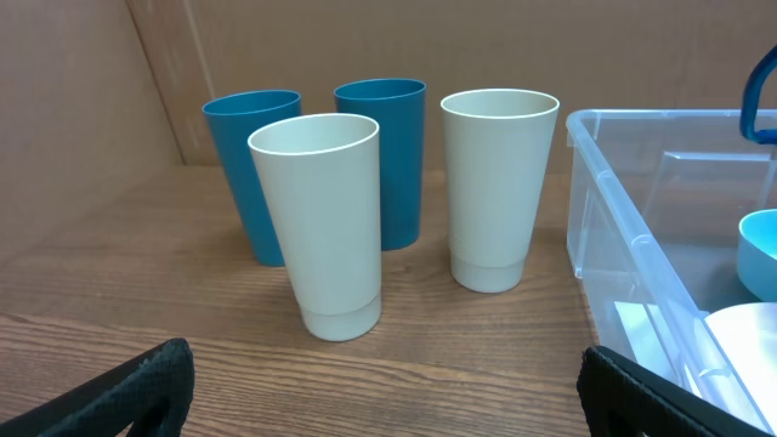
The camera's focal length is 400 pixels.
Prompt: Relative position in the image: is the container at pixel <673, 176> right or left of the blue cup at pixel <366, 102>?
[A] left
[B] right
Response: B

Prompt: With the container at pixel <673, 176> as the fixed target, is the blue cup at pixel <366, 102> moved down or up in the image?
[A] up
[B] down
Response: B

